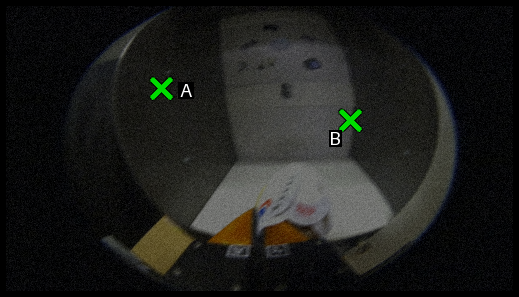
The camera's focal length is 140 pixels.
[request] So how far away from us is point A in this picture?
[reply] 13.8 centimetres
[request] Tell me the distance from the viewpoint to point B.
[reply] 30.0 centimetres
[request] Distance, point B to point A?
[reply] 41.6 centimetres
